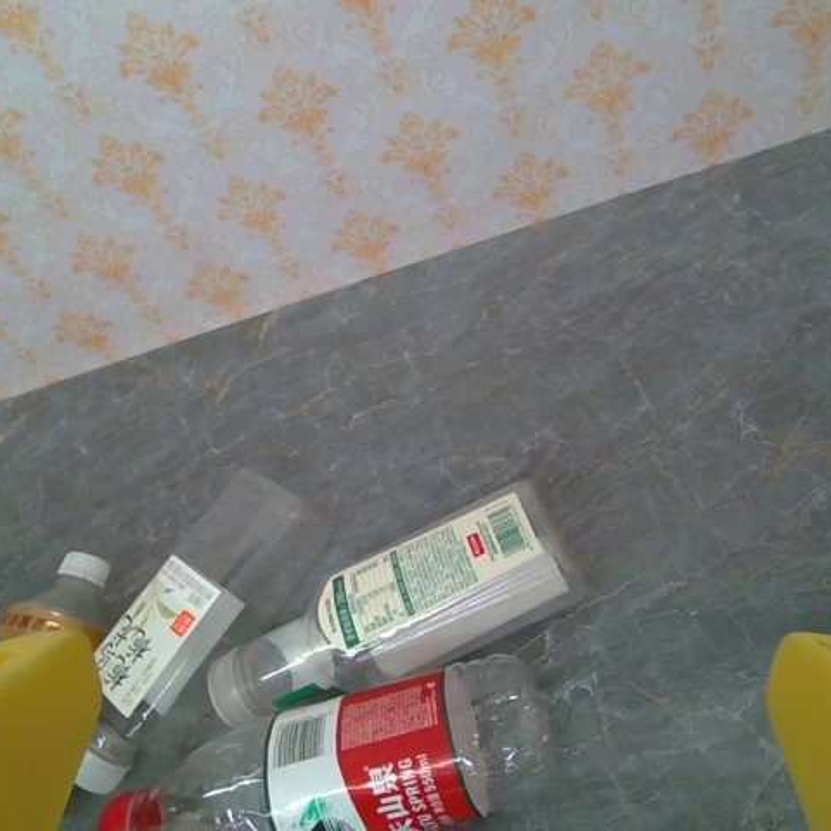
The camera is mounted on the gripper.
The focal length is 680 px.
The answer for where the red label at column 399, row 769 is vertically in the image relative to the cream-capped plastic bottle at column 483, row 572 is down.
The correct sideways move for the gripper to avoid the cream-capped plastic bottle is to the left.
Best lateral move for the gripper to clear the red label: right.
